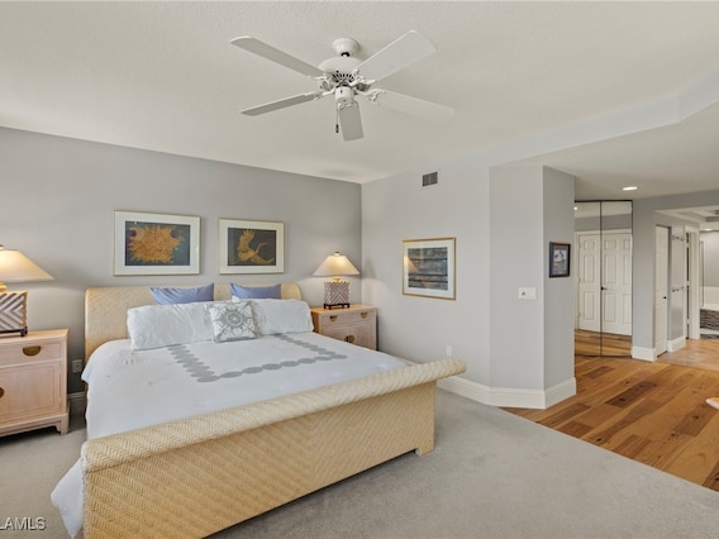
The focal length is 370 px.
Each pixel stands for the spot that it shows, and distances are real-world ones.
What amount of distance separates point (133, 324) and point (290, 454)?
1.91 m

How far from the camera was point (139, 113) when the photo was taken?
2865mm

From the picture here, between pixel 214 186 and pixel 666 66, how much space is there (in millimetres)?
3981

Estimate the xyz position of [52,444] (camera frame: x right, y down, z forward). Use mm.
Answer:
(-2367, 1352, 2888)

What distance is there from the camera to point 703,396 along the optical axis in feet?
12.8

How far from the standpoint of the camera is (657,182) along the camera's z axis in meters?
4.30

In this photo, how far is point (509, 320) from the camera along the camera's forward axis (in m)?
3.72

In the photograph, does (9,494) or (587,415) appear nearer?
(9,494)

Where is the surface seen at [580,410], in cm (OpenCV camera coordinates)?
(213, 136, 356)

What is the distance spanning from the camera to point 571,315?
3.98 meters

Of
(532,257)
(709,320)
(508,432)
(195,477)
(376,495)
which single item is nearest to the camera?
(195,477)

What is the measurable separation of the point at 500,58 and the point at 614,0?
567mm

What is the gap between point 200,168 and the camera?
4085mm

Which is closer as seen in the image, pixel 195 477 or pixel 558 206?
pixel 195 477

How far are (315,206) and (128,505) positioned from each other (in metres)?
3.85

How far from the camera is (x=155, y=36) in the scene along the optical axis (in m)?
1.90

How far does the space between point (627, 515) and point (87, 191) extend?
481 centimetres

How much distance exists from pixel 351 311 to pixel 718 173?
4.29m

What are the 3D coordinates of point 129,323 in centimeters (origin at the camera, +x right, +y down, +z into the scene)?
(-194, 45, 315)

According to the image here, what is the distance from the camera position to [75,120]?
3.03 m

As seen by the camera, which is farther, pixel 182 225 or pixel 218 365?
pixel 182 225

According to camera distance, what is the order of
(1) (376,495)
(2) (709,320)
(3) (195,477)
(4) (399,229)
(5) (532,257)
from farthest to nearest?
1. (2) (709,320)
2. (4) (399,229)
3. (5) (532,257)
4. (1) (376,495)
5. (3) (195,477)

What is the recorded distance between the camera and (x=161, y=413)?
71.7 inches
